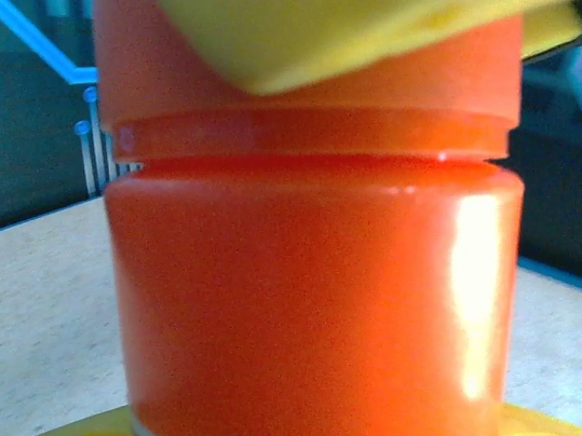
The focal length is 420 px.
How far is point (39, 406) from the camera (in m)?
0.29
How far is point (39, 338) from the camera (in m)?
0.34
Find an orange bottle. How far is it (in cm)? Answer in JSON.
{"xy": [314, 237], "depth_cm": 4.2}
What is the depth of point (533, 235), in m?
0.61
